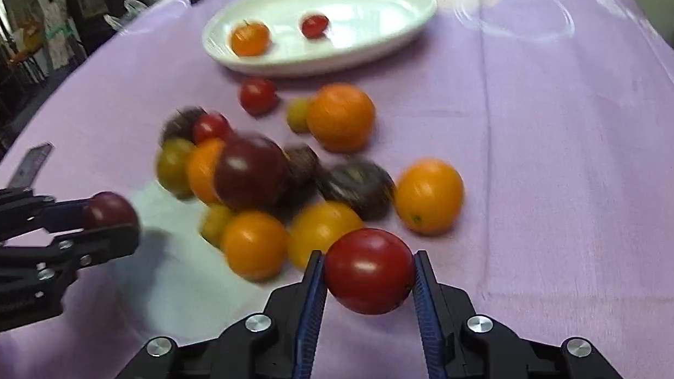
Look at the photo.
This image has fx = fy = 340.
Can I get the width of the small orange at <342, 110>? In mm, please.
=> Approximately 44 mm.
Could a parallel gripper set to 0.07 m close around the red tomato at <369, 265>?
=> Yes.
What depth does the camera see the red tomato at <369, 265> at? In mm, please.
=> Approximately 105 mm.
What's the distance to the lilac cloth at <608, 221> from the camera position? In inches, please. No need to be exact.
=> Approximately 7 in.
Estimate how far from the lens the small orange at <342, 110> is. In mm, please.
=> Approximately 210 mm.
